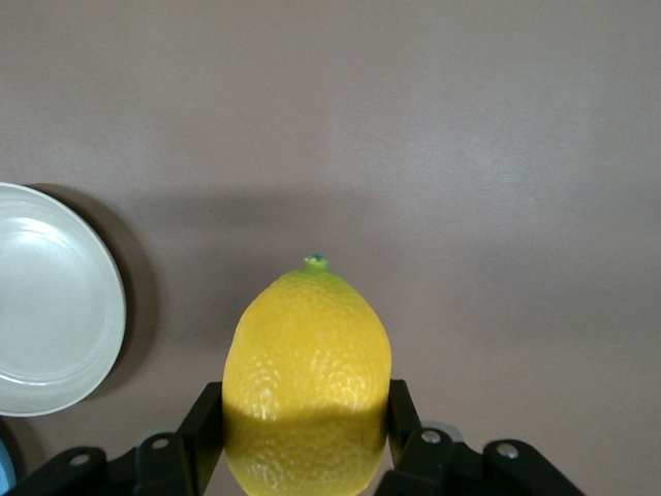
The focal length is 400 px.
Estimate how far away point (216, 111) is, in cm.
31.9
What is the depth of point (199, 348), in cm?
34.9
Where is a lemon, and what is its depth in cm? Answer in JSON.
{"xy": [306, 379], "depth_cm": 12.0}
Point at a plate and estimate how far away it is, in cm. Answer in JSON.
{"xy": [63, 304], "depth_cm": 33.6}
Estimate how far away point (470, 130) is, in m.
0.312
